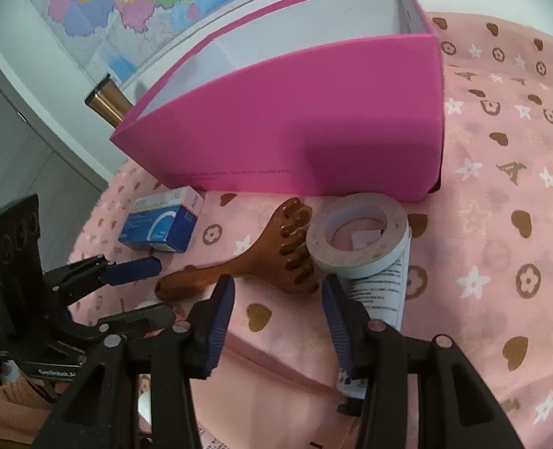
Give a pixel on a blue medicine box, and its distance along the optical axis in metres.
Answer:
(158, 226), 0.202 metres

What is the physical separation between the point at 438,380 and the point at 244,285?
0.131 m

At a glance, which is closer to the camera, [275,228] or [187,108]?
[187,108]

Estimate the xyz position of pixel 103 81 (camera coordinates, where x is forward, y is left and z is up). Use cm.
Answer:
(34.8, 38.1, 31.2)

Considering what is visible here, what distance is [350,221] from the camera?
142 millimetres

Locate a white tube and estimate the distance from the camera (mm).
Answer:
[383,292], 101 mm

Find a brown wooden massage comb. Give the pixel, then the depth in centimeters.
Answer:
(247, 257), 15.8 centimeters

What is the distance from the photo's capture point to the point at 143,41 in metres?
0.341

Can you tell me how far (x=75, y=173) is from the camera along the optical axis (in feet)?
3.295

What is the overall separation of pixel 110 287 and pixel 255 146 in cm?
25.5

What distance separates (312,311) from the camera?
5.04 inches

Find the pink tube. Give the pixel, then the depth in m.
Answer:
(286, 396), 0.103 m

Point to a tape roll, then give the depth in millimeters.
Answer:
[358, 233], 135 millimeters

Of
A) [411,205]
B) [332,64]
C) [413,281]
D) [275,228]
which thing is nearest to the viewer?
[332,64]

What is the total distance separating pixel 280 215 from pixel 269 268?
0.120ft

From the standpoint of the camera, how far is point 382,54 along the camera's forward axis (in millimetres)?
61

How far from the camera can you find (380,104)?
81 millimetres

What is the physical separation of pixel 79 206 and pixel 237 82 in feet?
4.918

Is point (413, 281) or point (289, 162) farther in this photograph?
point (289, 162)

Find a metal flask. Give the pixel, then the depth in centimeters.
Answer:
(106, 102), 37.0 centimeters

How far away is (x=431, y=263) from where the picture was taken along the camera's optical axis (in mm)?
108

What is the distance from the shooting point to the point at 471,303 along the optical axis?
85 millimetres

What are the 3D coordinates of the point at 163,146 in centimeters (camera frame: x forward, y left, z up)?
(17.8, 9.5, 6.5)
